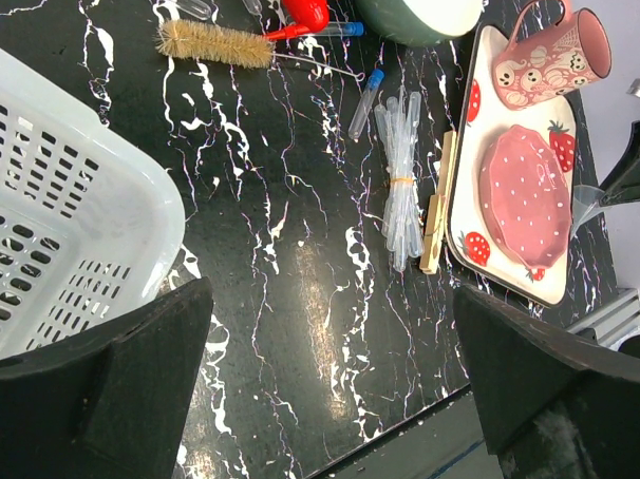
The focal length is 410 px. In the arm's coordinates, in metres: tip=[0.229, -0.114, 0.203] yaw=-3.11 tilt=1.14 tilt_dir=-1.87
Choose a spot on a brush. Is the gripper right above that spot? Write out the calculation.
Brush: pixel (184, 38)
Where the gripper would land: (185, 297)
Offset right in the image ≈ -0.021 m
Offset up in the image ≈ 0.193 m
Image right, in the arm's axes = (cos(yaw), sin(yaw)) = (cos(-3.11), sin(-3.11)) = (-1.000, -0.032)
Image up, in the arm's axes = (-sin(yaw), cos(yaw)) = (0.032, -1.000)
Move = offset right · image right + offset up · image up = -0.021 · (-1.000, -0.032) + 0.193 · (0.032, -1.000) = (0.027, -0.192) m
Target = tip + move = (0.229, -0.114) + (0.027, -0.192) = (0.256, -0.306) m
Length of the move = √(0.027² + (-0.192)²) = 0.194 m
Lined up (within 0.02 m)? 0.194 ≥ 0.02, so no
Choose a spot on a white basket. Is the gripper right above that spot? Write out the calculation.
White basket: pixel (92, 217)
Where the gripper would land: (185, 297)
Offset right in the image ≈ -0.069 m
Offset up in the image ≈ 0.044 m
Image right, in the arm's axes = (cos(yaw), sin(yaw)) = (cos(-3.11), sin(-3.11)) = (-1.000, -0.032)
Image up, in the arm's axes = (-sin(yaw), cos(yaw)) = (0.032, -1.000)
Move = offset right · image right + offset up · image up = -0.069 · (-1.000, -0.032) + 0.044 · (0.032, -1.000) = (0.070, -0.042) m
Target = tip + move = (0.229, -0.114) + (0.070, -0.042) = (0.299, -0.156) m
Length of the move = √(0.070² + (-0.042)²) = 0.082 m
Lined up (within 0.02 m)? 0.082 ≥ 0.02, so no
